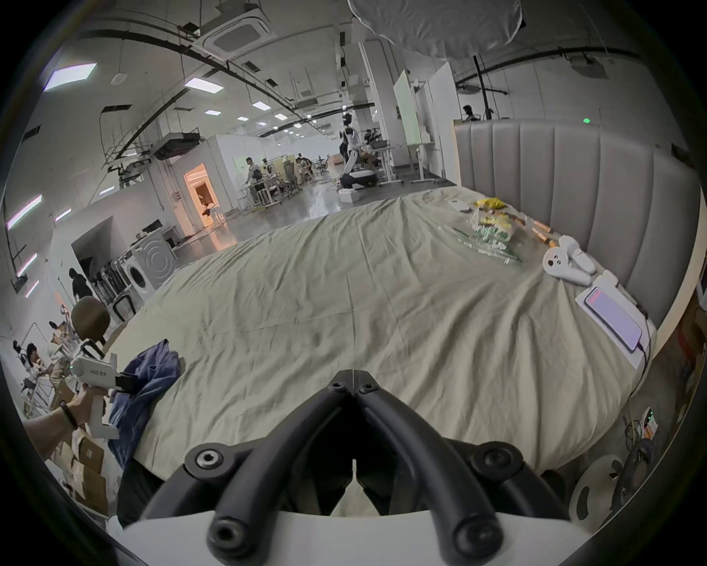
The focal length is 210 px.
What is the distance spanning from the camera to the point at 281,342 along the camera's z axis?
1.258 feet

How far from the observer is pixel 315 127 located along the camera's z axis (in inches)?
222.35

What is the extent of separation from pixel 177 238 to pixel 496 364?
27.356 ft

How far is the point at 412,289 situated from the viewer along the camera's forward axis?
1.385 ft

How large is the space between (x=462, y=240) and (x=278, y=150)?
7.493 metres

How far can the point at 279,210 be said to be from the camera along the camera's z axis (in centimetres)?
425.3

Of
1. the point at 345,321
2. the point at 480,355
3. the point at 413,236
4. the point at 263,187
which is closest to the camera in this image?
the point at 480,355

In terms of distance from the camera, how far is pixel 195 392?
12.20 inches

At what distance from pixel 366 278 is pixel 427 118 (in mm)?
3819

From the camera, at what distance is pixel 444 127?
2.289 m

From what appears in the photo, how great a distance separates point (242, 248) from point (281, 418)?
3.091 ft

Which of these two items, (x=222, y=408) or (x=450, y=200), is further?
(x=450, y=200)

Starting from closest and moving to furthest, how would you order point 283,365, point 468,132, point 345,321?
point 283,365 < point 345,321 < point 468,132

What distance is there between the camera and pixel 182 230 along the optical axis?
17.997ft

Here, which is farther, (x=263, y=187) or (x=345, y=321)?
(x=263, y=187)

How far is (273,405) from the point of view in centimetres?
27.7

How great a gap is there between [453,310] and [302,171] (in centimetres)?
698.0

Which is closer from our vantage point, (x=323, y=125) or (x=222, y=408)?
(x=222, y=408)

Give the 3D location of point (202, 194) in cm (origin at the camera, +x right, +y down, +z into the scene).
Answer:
(-536.1, -316.6, 573.0)

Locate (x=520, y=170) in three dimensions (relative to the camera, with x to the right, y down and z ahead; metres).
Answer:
(0.575, -0.387, 0.498)

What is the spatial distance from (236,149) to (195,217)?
2853 millimetres

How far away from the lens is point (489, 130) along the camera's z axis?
560 mm

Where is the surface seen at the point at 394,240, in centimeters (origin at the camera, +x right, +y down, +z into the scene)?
(12.5, -13.0, 61.6)
